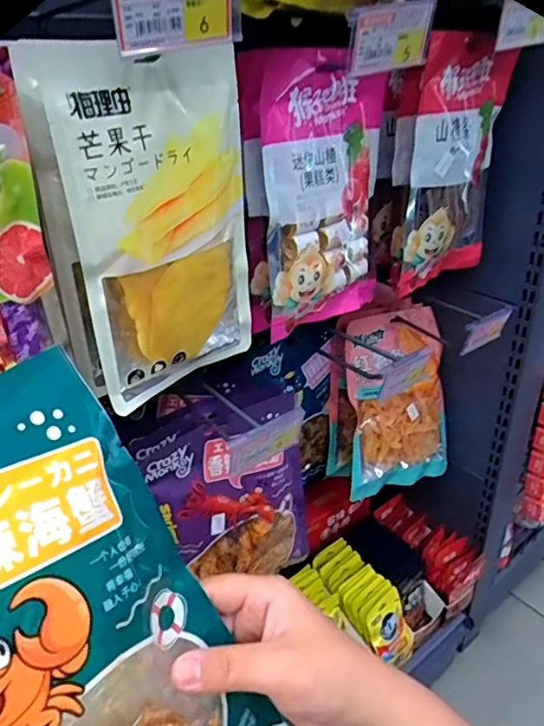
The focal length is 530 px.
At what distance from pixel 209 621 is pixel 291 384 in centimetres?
42.3

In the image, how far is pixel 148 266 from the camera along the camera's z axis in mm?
378

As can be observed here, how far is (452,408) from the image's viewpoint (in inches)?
32.27

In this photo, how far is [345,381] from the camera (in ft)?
2.478

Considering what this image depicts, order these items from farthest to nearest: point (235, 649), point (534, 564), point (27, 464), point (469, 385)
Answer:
1. point (534, 564)
2. point (469, 385)
3. point (235, 649)
4. point (27, 464)

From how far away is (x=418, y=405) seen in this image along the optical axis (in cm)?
78.1

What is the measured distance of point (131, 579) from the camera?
26.3cm

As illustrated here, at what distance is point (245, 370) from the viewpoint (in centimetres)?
63.9

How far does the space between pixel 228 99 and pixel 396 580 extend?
2.619ft

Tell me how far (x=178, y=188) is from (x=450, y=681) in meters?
1.035

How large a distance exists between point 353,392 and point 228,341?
0.301 m

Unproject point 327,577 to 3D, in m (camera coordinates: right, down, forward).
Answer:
(0.091, 0.353, 0.874)

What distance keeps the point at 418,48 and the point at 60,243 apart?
1.008 ft

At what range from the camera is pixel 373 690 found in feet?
0.950

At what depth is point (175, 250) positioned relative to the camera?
1.288 ft

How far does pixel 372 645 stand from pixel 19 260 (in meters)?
0.764

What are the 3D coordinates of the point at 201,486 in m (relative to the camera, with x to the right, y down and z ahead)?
(-0.074, 0.129, 0.556)

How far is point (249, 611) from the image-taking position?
310 mm

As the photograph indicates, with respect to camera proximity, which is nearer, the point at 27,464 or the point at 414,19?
the point at 27,464

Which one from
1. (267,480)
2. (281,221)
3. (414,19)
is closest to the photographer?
(414,19)

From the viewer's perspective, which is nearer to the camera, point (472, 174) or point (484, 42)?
point (484, 42)

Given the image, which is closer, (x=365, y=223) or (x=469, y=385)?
(x=365, y=223)

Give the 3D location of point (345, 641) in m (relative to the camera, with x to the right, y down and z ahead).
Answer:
(0.042, 0.160, 0.304)
